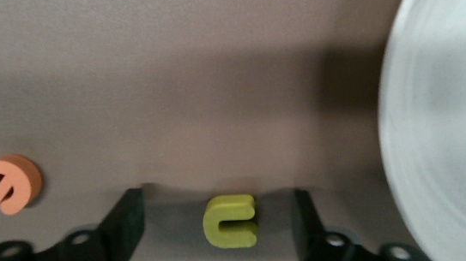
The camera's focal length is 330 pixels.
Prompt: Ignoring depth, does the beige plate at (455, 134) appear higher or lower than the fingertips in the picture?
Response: Higher.

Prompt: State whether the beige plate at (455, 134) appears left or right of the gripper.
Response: Right.

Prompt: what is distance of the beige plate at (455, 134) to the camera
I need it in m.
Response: 0.138 meters.

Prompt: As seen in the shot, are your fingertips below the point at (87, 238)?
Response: No.

